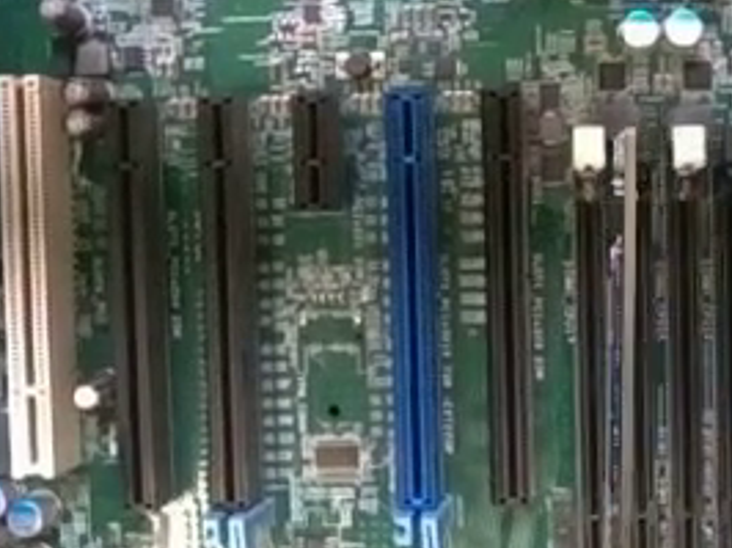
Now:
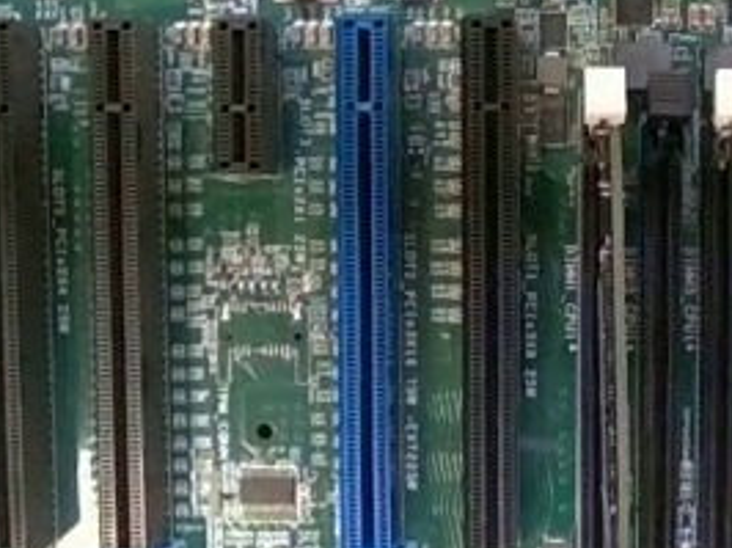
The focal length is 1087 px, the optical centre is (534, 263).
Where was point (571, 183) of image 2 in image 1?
[566, 213]
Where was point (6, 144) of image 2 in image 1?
[137, 192]
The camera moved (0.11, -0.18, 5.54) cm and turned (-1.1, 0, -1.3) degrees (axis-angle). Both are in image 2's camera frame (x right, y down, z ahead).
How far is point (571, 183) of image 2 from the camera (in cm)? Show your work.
In image 1: (566, 213)
Lens distortion: small
Corrected for the turn = (566, 213) rotated by (1.1, 0, 1.3) degrees = (567, 193)
Disparity in y = 193 − 183 = 10 px
Pixels from centre = 193 − 263 = -70 px
Depth = (focal length × move down − pixels from centre × move ahead) / disparity = (1087 × (-0.18) − (-70) × 5.54) / 10 = (-195.66 − (-387.8)) / 10 = 192.14 / 10 = 19.2 cm
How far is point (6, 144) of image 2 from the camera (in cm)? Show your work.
In image 1: (137, 192)
Lens distortion: small
Corrected for the turn = (137, 192) rotated by (1.1, 0, 1.3) degrees = (138, 162)
Disparity in x = 138 − 6 = 132 px
Pixels from centre = 138 − 534 = -396 px
Depth = (focal length × move right − pixels from centre × move ahead) / disparity = (1087 × 0.11 − (-396) × 5.54) / 132 = (119.57 − (-2193.84)) / 132 = 2313.41 / 132 = 17.5 cm
